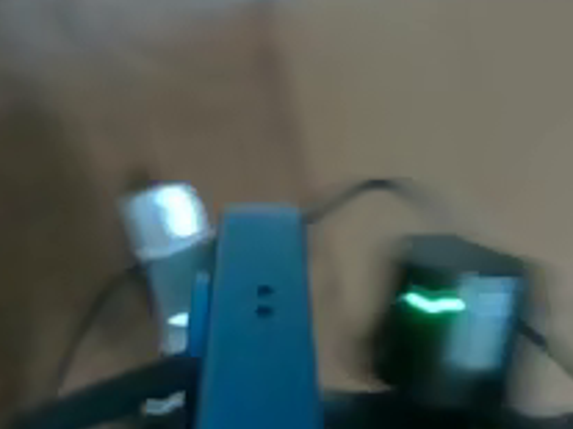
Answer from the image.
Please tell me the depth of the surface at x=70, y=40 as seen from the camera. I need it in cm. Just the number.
61.4
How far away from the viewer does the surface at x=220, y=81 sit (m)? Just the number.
0.854
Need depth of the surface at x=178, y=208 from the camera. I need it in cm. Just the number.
63.7
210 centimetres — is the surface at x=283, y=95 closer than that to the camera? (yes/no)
yes
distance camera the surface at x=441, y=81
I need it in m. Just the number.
0.988
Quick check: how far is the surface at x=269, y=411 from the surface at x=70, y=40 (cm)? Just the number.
56.6
